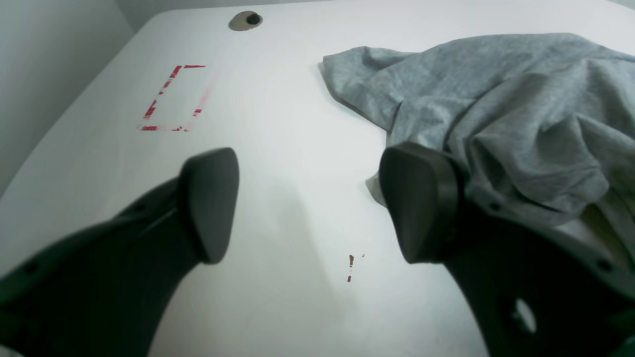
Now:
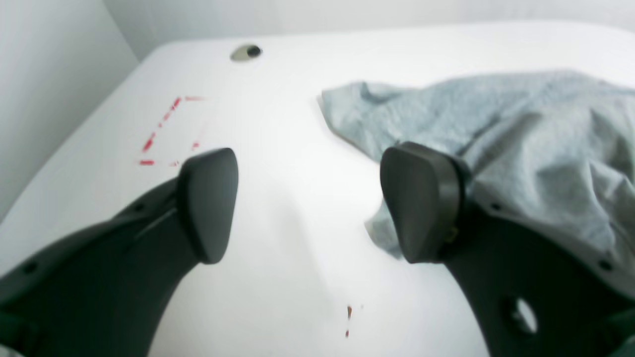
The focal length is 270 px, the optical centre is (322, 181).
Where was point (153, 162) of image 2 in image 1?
[155, 128]
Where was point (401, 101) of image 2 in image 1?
[403, 65]
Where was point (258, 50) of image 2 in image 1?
[257, 18]
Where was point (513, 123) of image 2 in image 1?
[515, 85]
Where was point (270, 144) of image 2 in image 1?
[272, 110]
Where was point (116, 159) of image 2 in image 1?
[118, 126]
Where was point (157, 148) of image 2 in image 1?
[159, 115]
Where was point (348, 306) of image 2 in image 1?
[350, 255]
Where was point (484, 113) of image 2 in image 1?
[487, 75]
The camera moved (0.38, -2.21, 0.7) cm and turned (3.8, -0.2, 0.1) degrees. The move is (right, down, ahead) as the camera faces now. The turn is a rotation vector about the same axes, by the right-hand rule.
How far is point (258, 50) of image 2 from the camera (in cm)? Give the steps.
Same point in image 1: (257, 18)
Lens distortion: small
Corrected for the turn = (257, 18) rotated by (-3.8, 0.2, -0.1) degrees = (260, 42)
Disparity in y = 42 − 50 = -8 px, too small to triangulate
Depth by eye ≈ 56.0 cm
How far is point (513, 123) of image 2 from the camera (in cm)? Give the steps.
Same point in image 1: (515, 85)
Lens distortion: small
Corrected for the turn = (515, 85) rotated by (-3.8, 0.2, -0.1) degrees = (512, 104)
Disparity in y = 104 − 123 = -19 px
Pixels from centre = 104 − 181 = -77 px
Depth = (focal length × move down − pixels from centre × move ahead) ÷ disparity = (270 × (-2.21) − (-77) × 0.7) ÷ (-19) = (-596.7 − (-53.9)) ÷ (-19) = -542.8 ÷ (-19) = 28.6 cm
